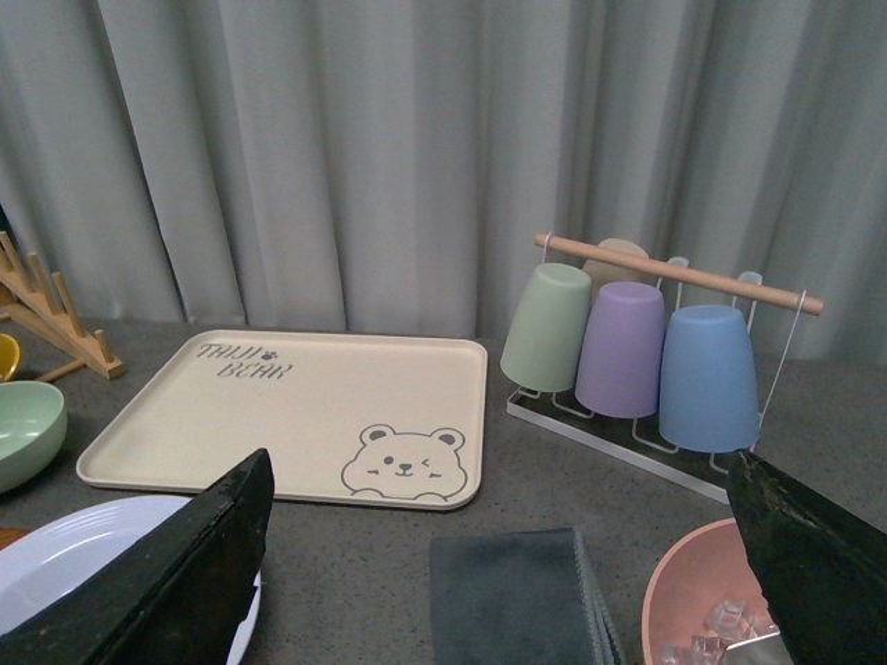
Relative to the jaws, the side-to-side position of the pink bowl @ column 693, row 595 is 14.9 centimeters to the right.
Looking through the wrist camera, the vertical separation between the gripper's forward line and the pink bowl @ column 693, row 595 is 24.3 centimeters down.
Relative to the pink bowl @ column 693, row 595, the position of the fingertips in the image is higher.
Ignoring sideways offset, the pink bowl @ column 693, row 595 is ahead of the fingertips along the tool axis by 14.3 centimeters.
